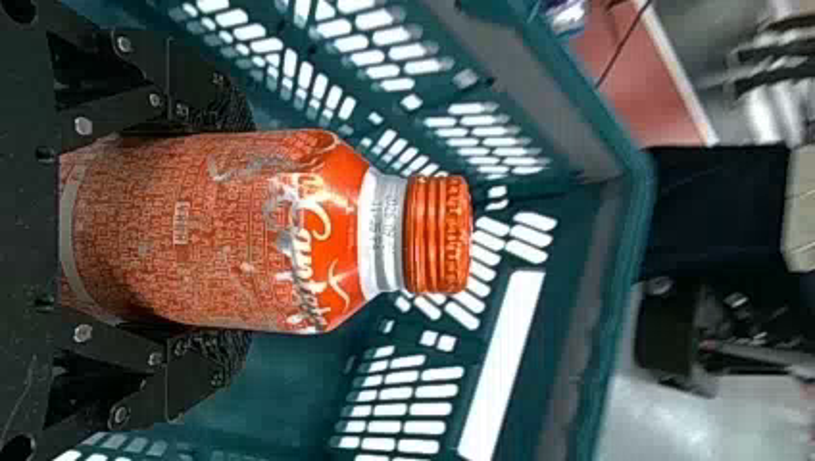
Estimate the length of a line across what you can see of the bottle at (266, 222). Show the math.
Physical span ≈ 6.4 cm
Edge pixels: (266, 133), (266, 329)
Span in the image = 329 - 133 = 196 px
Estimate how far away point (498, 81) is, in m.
0.25
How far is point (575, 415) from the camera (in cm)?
23.9
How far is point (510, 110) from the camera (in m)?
0.27
